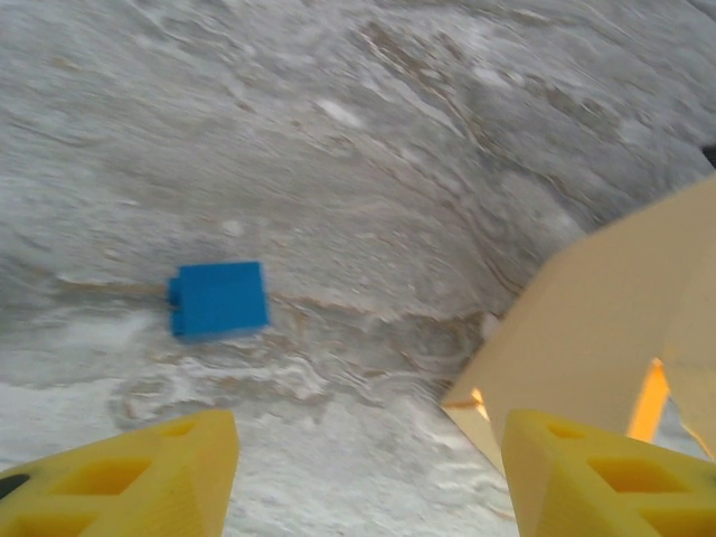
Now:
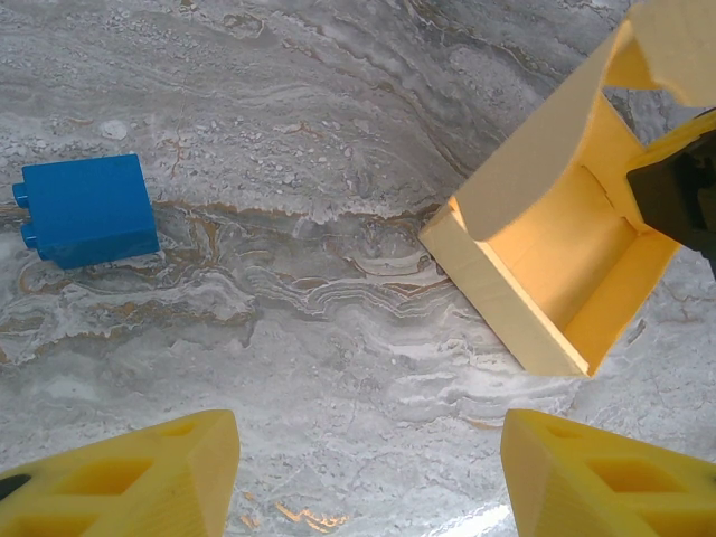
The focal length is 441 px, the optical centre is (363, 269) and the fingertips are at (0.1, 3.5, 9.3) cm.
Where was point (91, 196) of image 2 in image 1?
[225, 293]
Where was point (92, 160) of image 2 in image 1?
[227, 264]
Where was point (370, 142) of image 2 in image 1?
[431, 252]
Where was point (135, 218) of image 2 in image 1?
[254, 315]
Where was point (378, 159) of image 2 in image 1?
[436, 268]
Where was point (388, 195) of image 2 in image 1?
[442, 300]
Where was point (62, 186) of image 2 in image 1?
[205, 284]
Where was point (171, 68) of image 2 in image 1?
[280, 179]
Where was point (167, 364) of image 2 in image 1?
[254, 433]
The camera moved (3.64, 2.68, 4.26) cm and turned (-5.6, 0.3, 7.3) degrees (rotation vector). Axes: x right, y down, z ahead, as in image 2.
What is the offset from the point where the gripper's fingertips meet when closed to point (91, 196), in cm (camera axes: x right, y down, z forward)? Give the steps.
Match in image 1: (225, 293)
Lens distortion: small
Without the rotation = (225, 293) rotated by (5.6, -0.3, -7.3) degrees = (224, 267)
Parallax in x = 224 - 91 = 133 px
Pixels from centre = 224 - 363 = -139 px
Depth = (focal length · move right - pixels from centre · move ahead) / parallax = (441 · 3.64 - (-139) · 4.26) / 133 = (1605.24 - (-592.14)) / 133 = 2197.38 / 133 = 16.5 cm
Right of the camera = (x - centre x) · depth / focal length = (91 - 363) · 16.5 / 441 = -10.2 cm
Down from the camera = (y - centre y) · depth / focal length = (196 - 269) · 16.5 / 441 = -2.7 cm
From the fingertips = (right, down, depth) - fingertips = (-10.2, -2.7, 16.5) - (0.1, 3.5, 9.3) = (-10.3, -6.2, 7.2) cm
Would the fingertips close on that exact spot? no
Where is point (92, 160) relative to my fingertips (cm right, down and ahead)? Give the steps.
Match in image 1: (227, 264)
Lens distortion: small
Without the rotation = (227, 264) rotated by (5.6, -0.3, -7.3) degrees = (222, 238)
Parallax in x = 222 - 92 = 130 px
Pixels from centre = 222 - 363 = -141 px
Depth = (focal length · move right - pixels from centre · move ahead) / parallax = (441 · 3.64 - (-141) · 4.26) / 130 = (1605.24 - (-600.66)) / 130 = 2205.9 / 130 = 17.0 cm
Right of the camera ≈ -10.6 cm
Down from the camera ≈ -4.2 cm
From the fingertips = (right, down, depth) - fingertips = (-10.6, -4.2, 17.0) - (0.1, 3.5, 9.3) = (-10.7, -7.7, 7.7) cm
Would the fingertips close on that exact spot? no
